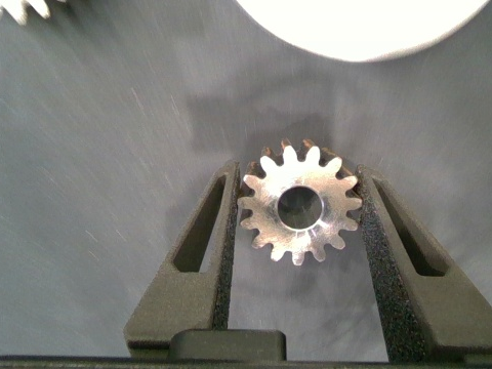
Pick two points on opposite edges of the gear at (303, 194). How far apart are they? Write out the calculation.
Physical size ≈ 4.0 cm
Opposite edges: (271, 243), (332, 152)
Size in pixels = √((332 − 271)² + (243 − 152)²) = 110 px
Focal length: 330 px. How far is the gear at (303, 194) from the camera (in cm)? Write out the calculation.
Depth = focal length × physical size ÷ size in pixels = 330 × 4.0 ÷ 110 = 12.0 cm
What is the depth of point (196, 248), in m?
0.09
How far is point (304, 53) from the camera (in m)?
0.14
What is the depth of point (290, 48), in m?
0.14
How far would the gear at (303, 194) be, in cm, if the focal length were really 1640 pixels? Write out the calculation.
Depth = focal length × physical size ÷ size in pixels = 1640 × 4.0 ÷ 110 = 59.6 cm
